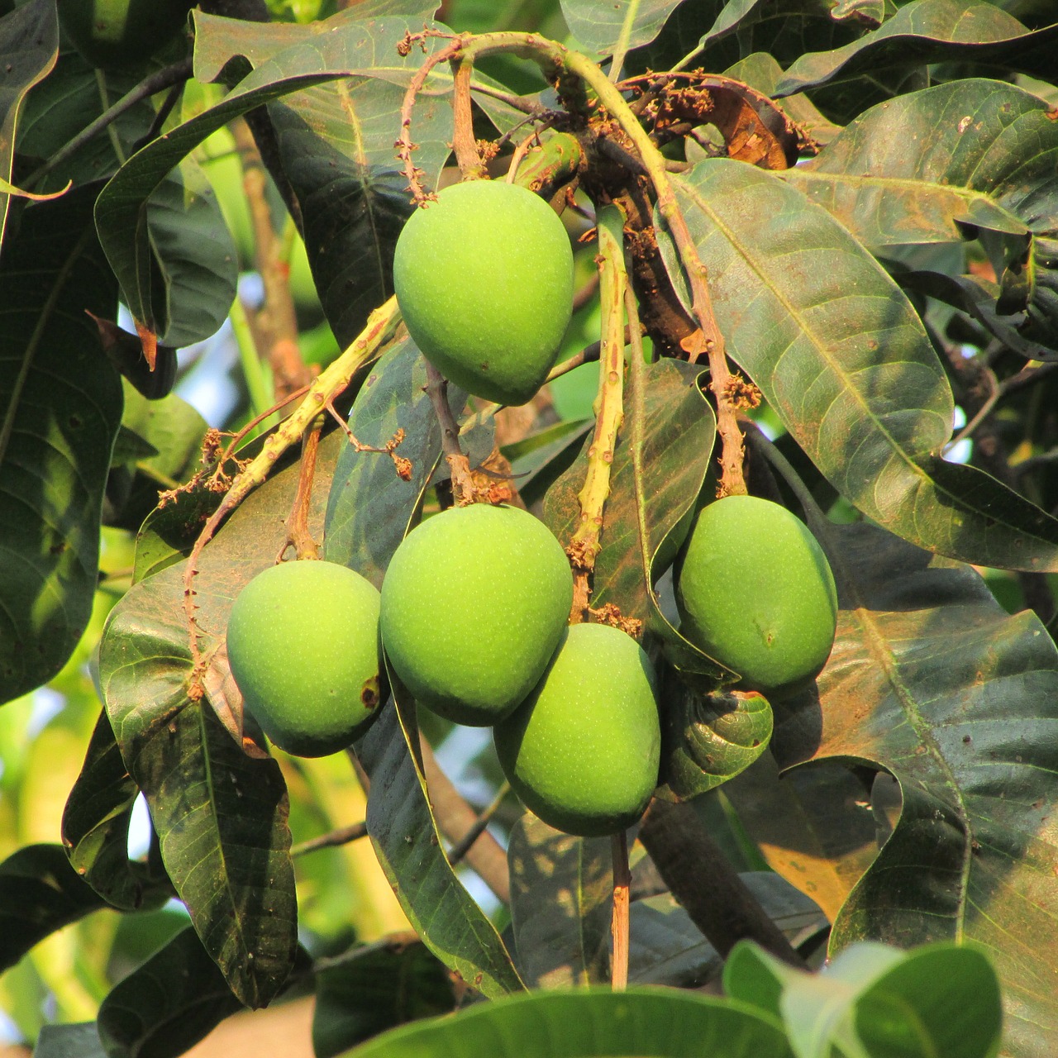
Q: Can you tell if the cluster of mangoes located at <513, 566> is more than 900 millimeters away from the camera?
A: no
Q: Does the mango leaf located at <201, 754> lie farther from the camera than the unripe mango located at <475, 609>?
A: yes
Q: I'd like the distance from the camera to pixel <363, 475>. Answer in millimetres.
A: 783 millimeters
Q: What's the spatial distance between the cluster of mangoes located at <513, 566> and the mango leaf located at <201, 754> (millimetres)?
A: 224 millimeters
Q: Estimate how far from the lens the branch located at <604, 407> is. Answer in millimetres.
A: 671 millimeters
Q: Which has the larger depth value, pixel <803, 753> or pixel <476, 539>?
A: pixel <803, 753>
Q: What's the camera's distance to pixel <264, 846> (millimetres)?
A: 788 millimeters
